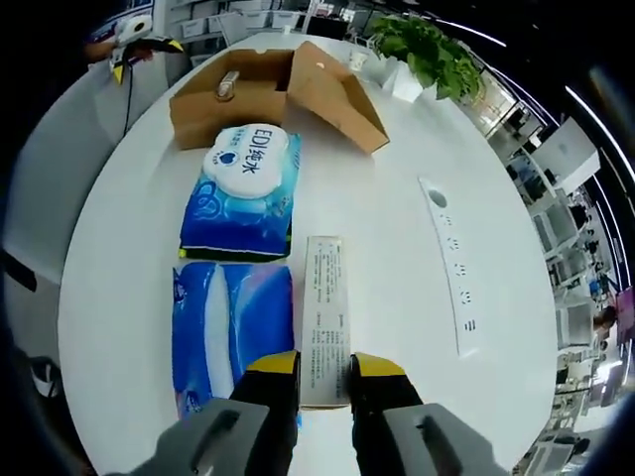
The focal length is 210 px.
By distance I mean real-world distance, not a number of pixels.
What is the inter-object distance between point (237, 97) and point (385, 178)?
0.772 feet

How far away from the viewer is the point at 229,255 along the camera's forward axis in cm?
18.8

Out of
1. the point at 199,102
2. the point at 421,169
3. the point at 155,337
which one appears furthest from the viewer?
the point at 421,169

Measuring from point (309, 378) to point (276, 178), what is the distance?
0.490ft

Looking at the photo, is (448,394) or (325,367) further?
(448,394)

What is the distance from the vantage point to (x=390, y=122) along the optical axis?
15.04 inches

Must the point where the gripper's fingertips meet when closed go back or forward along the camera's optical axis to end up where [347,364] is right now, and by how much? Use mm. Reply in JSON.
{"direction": "back", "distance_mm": 26}

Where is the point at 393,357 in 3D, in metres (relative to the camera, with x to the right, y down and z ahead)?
(0.070, 0.106, 0.195)

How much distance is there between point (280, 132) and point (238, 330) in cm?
19.6

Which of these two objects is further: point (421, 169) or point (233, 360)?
point (421, 169)

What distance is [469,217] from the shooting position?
326mm

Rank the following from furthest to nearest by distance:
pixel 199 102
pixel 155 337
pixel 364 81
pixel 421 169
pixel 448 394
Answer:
pixel 364 81 → pixel 421 169 → pixel 448 394 → pixel 199 102 → pixel 155 337

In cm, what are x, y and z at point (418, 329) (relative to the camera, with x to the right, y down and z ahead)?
(10.5, 8.4, 21.4)

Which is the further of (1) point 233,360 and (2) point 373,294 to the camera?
(2) point 373,294

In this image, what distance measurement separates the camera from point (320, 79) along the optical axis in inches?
12.08

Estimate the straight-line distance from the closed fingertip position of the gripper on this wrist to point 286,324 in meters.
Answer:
0.043

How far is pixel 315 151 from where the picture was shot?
0.277 metres

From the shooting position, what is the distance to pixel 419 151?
36.2 centimetres

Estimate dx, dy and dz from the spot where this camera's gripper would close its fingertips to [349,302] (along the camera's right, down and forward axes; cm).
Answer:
(1.2, -0.9, 7.9)

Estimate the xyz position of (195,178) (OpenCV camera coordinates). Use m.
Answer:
(-0.165, -0.099, 0.213)

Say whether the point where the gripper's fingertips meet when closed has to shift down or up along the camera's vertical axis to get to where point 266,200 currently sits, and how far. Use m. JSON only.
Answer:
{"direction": "up", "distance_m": 0.100}

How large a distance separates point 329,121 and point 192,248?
0.723ft

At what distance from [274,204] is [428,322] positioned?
212mm

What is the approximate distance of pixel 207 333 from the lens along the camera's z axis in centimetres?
11.1

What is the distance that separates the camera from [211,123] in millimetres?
198

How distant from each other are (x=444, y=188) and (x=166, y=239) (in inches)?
17.27

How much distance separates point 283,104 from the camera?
19.6 centimetres
